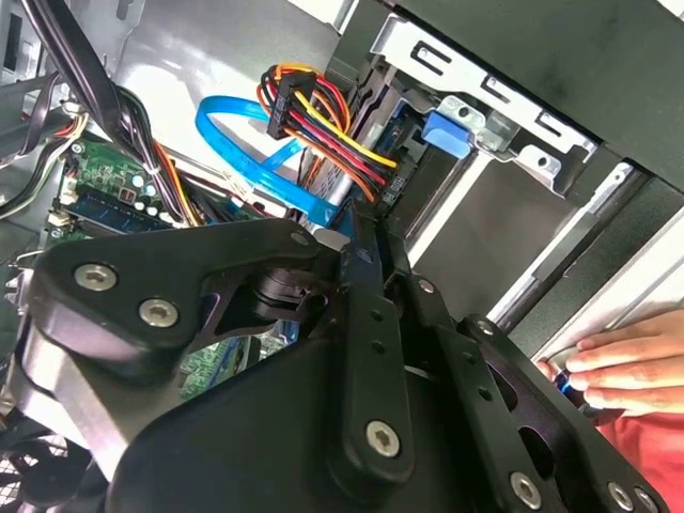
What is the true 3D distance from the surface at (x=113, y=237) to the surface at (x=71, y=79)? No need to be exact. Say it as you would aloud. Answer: thirteen centimetres
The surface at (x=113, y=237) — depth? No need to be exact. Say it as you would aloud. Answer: eight centimetres
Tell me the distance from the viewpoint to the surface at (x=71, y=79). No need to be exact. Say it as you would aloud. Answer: seventeen centimetres
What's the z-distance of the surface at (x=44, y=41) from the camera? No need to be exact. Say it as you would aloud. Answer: sixteen centimetres
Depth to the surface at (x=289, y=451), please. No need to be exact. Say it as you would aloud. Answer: six centimetres
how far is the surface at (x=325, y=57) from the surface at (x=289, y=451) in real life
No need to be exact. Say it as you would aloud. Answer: twenty-seven centimetres
